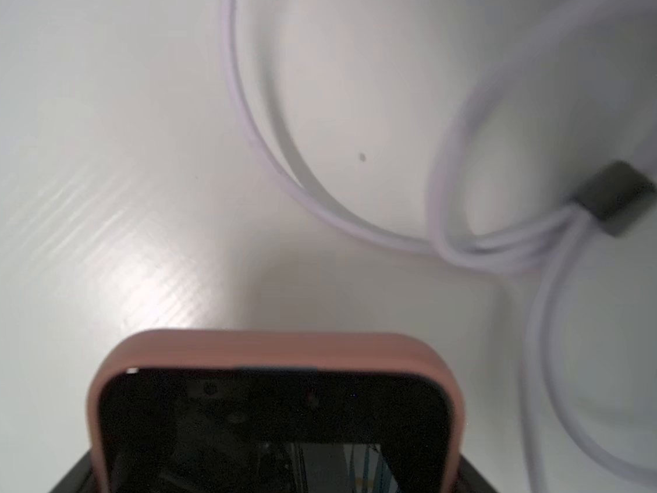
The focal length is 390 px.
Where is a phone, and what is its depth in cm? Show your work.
Location: (274, 453)
Opposite edges: (92, 461), (458, 461)
Size in the image = 458 − 92 = 366 px
Actual size ≈ 7.0 cm
Distance = focal length × actual size / size in the image = 390 × 7.0 / 366 = 7.5 cm
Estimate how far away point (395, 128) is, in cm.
11.4
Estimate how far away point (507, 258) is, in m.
0.114
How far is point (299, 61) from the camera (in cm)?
11.5
